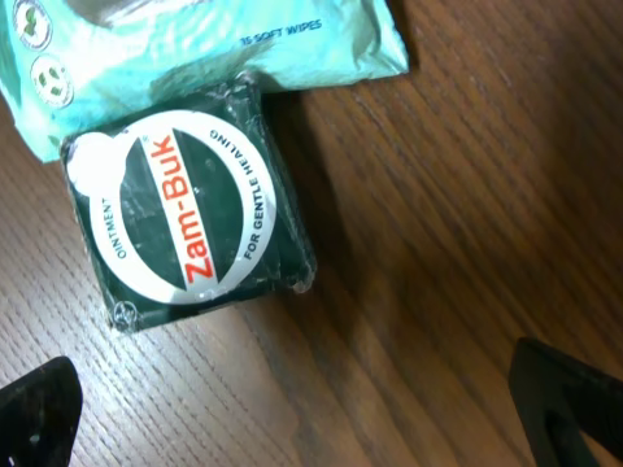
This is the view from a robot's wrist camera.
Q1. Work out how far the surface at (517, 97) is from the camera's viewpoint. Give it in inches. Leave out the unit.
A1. 5.5

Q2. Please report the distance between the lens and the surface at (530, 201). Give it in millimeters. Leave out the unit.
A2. 141

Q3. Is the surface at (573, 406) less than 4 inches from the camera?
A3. Yes

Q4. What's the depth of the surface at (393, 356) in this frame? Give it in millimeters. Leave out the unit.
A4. 144

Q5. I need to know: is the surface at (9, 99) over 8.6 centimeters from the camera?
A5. Yes

